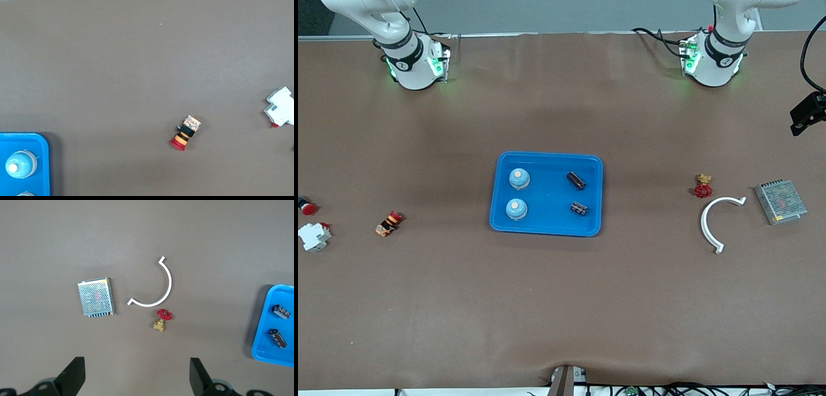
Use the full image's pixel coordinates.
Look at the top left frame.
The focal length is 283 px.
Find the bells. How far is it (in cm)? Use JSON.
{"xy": [22, 165], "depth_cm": 62.2}
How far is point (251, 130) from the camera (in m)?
0.642
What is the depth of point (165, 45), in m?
0.644
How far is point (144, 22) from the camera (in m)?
0.644
